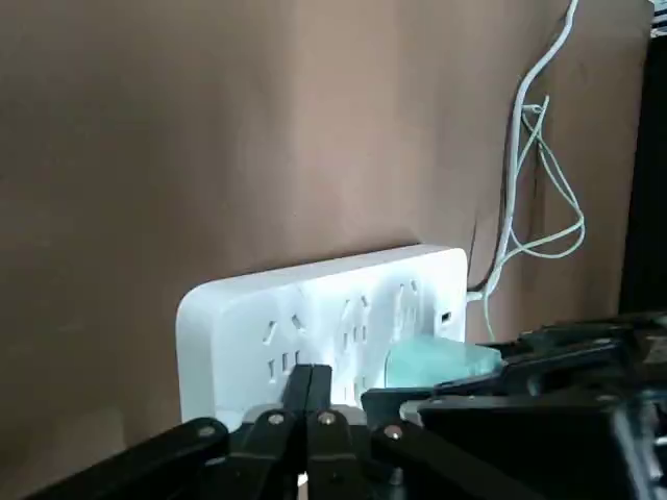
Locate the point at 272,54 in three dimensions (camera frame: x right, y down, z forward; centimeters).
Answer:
(-2.7, -8.5, 17.0)

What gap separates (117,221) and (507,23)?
359 mm

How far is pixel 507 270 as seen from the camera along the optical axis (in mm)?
394

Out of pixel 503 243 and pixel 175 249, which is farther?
pixel 503 243

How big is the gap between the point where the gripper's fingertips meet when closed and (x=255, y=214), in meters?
0.074

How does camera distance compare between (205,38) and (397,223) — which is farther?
(397,223)

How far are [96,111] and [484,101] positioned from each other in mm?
289

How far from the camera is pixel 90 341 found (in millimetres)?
128

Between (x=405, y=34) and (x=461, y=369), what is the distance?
19.1 centimetres

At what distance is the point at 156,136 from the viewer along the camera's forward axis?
5.43 inches

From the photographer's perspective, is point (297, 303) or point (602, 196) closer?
point (297, 303)

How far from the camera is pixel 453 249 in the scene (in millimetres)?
244

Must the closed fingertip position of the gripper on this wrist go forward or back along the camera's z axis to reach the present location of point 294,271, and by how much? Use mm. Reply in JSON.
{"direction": "forward", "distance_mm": 19}

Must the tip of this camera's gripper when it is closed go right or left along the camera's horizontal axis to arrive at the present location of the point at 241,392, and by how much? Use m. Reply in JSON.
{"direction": "left", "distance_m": 0.024}

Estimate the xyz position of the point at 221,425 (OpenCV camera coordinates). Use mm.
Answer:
(-31, 46, 108)

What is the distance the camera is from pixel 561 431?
0.121 m

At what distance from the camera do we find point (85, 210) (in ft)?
0.406

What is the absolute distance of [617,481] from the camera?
0.373 feet

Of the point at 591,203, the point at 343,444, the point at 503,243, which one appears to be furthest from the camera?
the point at 591,203

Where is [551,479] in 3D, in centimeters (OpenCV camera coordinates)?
(6.6, 6.8, 12.2)

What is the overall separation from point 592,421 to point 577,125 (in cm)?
55.2

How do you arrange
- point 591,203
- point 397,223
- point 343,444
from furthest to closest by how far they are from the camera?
point 591,203
point 397,223
point 343,444

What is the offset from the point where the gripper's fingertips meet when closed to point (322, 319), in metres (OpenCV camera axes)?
(0.003, -0.025, 0.010)

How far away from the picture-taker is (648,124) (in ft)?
3.029

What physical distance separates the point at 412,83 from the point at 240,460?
9.08 inches

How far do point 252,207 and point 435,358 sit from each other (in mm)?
109

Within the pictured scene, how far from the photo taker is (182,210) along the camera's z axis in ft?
0.483
